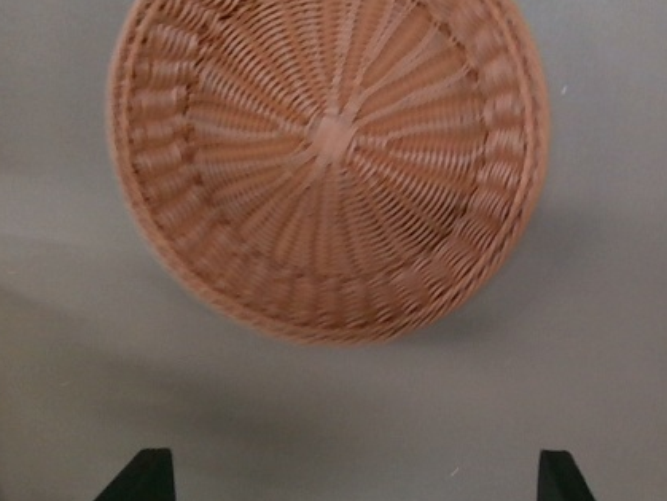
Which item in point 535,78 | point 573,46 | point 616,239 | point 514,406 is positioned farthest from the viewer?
point 514,406

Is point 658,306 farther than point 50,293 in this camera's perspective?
No

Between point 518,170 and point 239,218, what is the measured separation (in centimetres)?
21.3

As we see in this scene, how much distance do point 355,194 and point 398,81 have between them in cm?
8.8

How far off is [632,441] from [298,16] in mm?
427

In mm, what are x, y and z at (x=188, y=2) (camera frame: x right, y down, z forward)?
(-95, -164, 424)

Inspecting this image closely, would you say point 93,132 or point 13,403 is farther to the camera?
point 13,403

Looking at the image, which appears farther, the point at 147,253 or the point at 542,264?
the point at 147,253

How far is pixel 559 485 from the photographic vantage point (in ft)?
0.398

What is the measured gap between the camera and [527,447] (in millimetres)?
506

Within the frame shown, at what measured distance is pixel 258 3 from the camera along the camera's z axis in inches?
17.35

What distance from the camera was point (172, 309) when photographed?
1.734 feet

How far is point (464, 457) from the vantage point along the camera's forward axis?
0.519 metres

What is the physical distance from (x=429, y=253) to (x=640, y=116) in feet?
0.598

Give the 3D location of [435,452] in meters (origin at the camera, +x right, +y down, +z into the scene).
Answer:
(0.088, 0.174, 0.522)

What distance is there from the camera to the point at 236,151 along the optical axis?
474 mm

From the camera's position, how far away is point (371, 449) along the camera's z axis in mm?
532

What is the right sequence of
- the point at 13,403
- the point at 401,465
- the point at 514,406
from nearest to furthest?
the point at 514,406 → the point at 401,465 → the point at 13,403

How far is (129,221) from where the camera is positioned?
1.686 ft

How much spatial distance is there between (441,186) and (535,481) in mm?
271

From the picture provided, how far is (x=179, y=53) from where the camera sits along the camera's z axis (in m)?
0.446

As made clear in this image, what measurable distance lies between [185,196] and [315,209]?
97 millimetres

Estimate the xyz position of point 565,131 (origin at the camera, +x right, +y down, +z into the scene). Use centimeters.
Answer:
(16.9, -8.7, 43.4)
